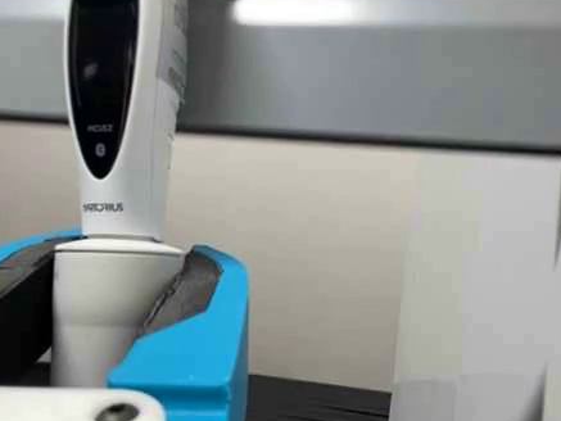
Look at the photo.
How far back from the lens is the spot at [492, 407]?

Maybe 282 millimeters.

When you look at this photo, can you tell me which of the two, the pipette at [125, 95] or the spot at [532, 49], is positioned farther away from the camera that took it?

The farther one is the spot at [532, 49].

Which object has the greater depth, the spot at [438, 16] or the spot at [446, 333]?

The spot at [446, 333] is farther.

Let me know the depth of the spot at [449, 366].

The depth is 353 millimeters.

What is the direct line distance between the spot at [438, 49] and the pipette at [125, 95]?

Approximately 89 millimeters.

